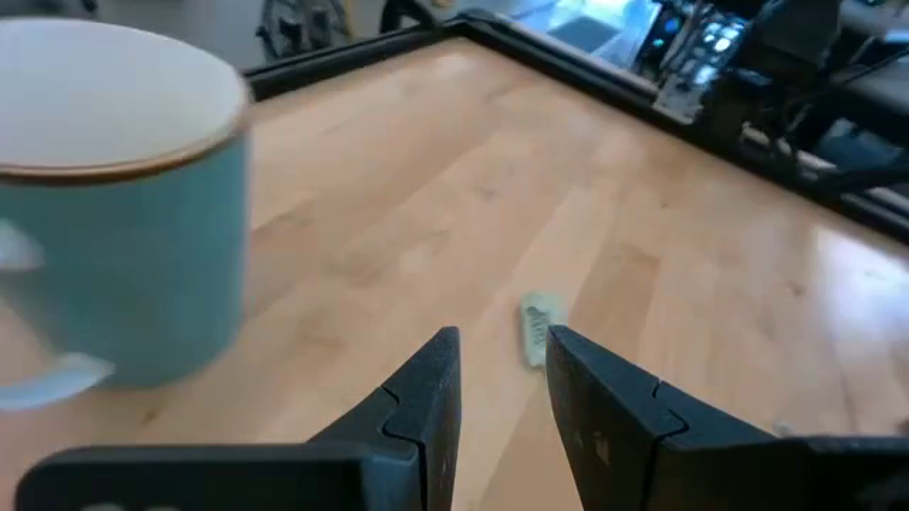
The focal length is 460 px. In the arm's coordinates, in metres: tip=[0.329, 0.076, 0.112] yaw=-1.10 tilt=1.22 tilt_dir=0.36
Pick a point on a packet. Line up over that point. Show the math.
Packet: pixel (536, 330)
Going straight down, the gripper lands: below the image
Offset right in the image ≈ 0.071 m
Offset up in the image ≈ 0.111 m
Image right, in the arm's axes = (cos(yaw), sin(yaw)) = (cos(-1.10), sin(-1.10)) = (0.454, -0.891)
Image up, in the arm's axes = (-sin(yaw), cos(yaw)) = (0.891, 0.454)
Move = offset right × image right + offset up × image up = 0.071 × (0.454, -0.891) + 0.111 × (0.891, 0.454) = (0.131, -0.013) m
Target = tip + move = (0.329, 0.076) + (0.131, -0.013) = (0.460, 0.063) m
Distance to move = √(0.131² + (-0.013)²) = 0.132 m
Already lined up (within 0.02 m)? 0.132 ≥ 0.02, so no
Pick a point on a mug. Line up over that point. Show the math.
Mug: pixel (122, 213)
Going straight down, the gripper lands: below the image
Offset right in the image ≈ -0.105 m
Offset up in the image ≈ 0.038 m
Image right, in the arm's axes = (cos(yaw), sin(yaw)) = (cos(-1.10), sin(-1.10)) = (0.454, -0.891)
Image up, in the arm's axes = (-sin(yaw), cos(yaw)) = (0.891, 0.454)
Move = offset right × image right + offset up × image up = -0.105 × (0.454, -0.891) + 0.038 × (0.891, 0.454) = (-0.014, 0.111) m
Target = tip + move = (0.329, 0.076) + (-0.014, 0.111) = (0.315, 0.187) m
Distance to move = √((-0.014)² + 0.111²) = 0.112 m
Already lined up (within 0.02 m)? 0.112 ≥ 0.02, so no
